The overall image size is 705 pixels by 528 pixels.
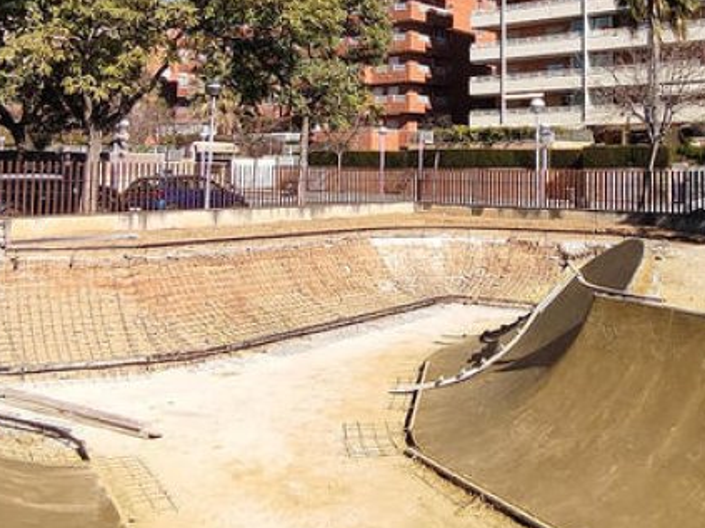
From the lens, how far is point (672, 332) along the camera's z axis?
8.33 metres

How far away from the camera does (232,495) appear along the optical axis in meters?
9.32

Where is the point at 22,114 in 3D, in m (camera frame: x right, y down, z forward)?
(-10.00, -4.71, 27.61)

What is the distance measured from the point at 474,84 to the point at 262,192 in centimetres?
3168

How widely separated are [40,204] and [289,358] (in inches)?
431

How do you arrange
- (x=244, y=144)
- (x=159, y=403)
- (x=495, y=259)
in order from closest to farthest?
(x=159, y=403) < (x=495, y=259) < (x=244, y=144)

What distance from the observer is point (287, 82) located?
2748 cm

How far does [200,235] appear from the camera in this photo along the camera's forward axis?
20586 millimetres

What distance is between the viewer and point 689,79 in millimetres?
40092

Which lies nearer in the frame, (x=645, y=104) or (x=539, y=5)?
(x=645, y=104)

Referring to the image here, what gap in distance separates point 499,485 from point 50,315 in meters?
10.2

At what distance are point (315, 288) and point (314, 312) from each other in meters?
1.05

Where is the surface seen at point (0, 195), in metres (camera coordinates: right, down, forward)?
(-8.79, -1.78, 22.85)

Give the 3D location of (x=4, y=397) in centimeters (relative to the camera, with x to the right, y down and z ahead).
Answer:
(-498, 195, 1310)

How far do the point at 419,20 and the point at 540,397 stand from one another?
58074 mm

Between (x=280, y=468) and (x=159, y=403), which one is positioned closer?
(x=280, y=468)

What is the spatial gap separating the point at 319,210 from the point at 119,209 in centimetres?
589

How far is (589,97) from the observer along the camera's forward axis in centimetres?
5285

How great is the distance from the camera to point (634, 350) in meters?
8.85

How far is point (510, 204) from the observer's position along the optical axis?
94.3 feet

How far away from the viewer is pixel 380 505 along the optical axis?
8684 millimetres

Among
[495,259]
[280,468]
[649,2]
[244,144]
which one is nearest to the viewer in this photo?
[280,468]

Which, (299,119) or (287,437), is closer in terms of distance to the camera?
(287,437)
